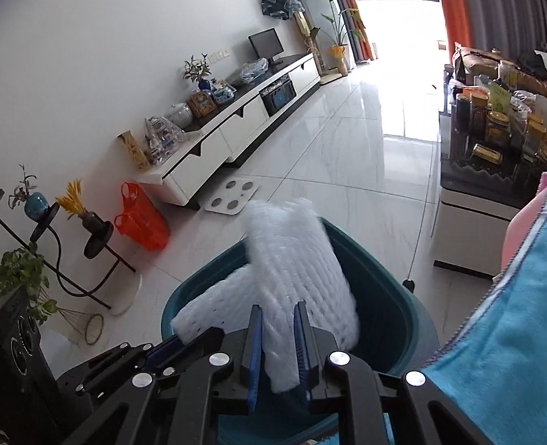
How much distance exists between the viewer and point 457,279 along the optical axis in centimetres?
72.1

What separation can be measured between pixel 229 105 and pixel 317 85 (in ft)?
4.521

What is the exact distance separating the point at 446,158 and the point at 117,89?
1779mm

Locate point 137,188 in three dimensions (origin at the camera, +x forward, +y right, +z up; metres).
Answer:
(1.338, -0.813, 0.220)

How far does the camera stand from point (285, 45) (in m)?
2.327

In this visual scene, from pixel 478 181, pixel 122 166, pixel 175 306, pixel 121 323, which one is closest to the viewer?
pixel 175 306

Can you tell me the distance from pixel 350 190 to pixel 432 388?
49.38 inches

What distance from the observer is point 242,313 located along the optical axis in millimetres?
162

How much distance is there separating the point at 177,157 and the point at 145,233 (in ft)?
1.567

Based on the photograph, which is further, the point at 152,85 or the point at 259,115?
the point at 259,115

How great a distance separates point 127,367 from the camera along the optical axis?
13.4 centimetres

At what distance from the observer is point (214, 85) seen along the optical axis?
1.691m

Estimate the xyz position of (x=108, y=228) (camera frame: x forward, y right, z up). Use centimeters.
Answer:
(114.5, -89.3, -0.5)

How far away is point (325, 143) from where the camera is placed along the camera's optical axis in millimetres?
1631

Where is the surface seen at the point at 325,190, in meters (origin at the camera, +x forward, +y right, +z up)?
(1.307, 0.274, 0.175)

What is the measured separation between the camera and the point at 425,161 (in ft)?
3.994

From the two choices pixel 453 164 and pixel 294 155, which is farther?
pixel 294 155

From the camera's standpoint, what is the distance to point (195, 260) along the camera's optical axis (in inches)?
49.14

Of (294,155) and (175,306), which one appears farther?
(294,155)

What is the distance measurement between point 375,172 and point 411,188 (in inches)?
9.06

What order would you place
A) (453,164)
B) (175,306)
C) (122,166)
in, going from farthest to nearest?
1. (122,166)
2. (453,164)
3. (175,306)

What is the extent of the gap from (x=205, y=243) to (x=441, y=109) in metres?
1.364

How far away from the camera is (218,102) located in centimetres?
162.9
